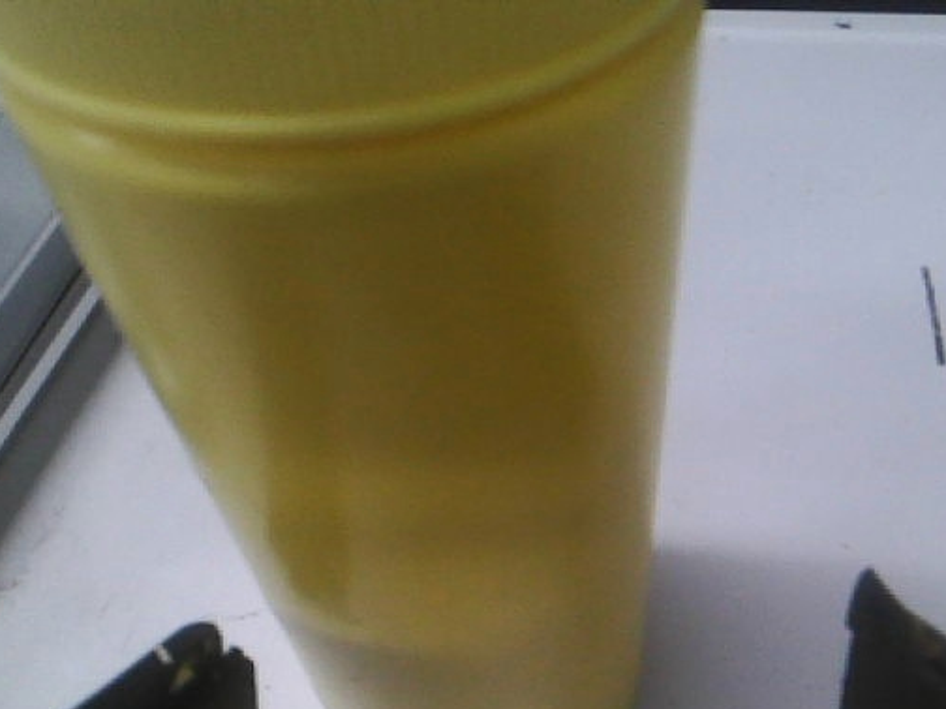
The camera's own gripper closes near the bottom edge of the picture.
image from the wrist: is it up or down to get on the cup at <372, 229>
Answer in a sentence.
It has to go up to point at the cup at <372, 229>.
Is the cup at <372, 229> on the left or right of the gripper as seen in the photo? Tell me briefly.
Easy: left.
